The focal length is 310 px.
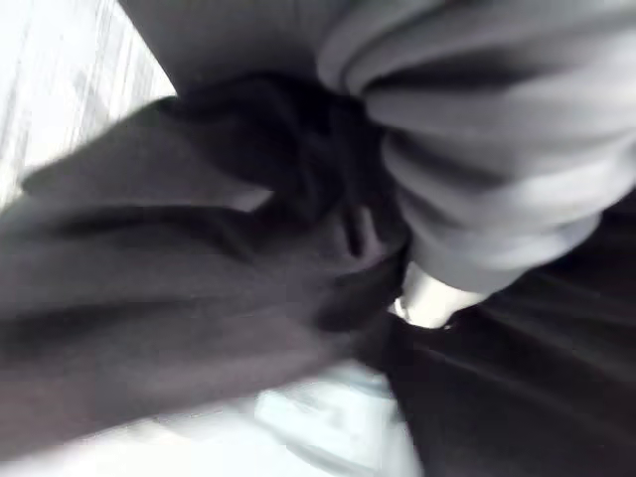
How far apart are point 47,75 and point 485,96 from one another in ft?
1.844

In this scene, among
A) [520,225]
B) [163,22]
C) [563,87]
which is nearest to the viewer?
[563,87]

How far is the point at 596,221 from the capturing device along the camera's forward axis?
7.2 cm

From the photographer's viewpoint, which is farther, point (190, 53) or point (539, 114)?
point (190, 53)

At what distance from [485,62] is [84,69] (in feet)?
1.884

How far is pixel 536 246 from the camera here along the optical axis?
0.237ft

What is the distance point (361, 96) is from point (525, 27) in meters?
0.030

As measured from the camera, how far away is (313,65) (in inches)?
3.50

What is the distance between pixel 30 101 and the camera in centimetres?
38.9

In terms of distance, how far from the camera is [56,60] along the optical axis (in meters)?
0.407

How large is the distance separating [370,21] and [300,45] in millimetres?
45

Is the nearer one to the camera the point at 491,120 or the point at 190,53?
the point at 491,120

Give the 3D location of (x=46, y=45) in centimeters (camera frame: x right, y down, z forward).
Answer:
(-36.0, -27.3, 39.7)

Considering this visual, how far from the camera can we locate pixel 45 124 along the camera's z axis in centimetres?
40.3

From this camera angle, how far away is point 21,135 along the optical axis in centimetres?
38.6

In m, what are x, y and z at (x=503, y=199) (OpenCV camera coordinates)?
(0.035, -0.011, 0.062)

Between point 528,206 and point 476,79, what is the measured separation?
1.04 inches

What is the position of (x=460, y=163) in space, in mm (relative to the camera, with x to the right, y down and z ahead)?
(27, -18, 61)

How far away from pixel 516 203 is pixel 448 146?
0.017 metres

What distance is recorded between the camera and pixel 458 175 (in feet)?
0.208

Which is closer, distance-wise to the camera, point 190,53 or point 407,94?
point 407,94

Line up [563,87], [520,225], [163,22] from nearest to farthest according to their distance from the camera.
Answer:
1. [563,87]
2. [520,225]
3. [163,22]

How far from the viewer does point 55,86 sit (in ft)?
1.340
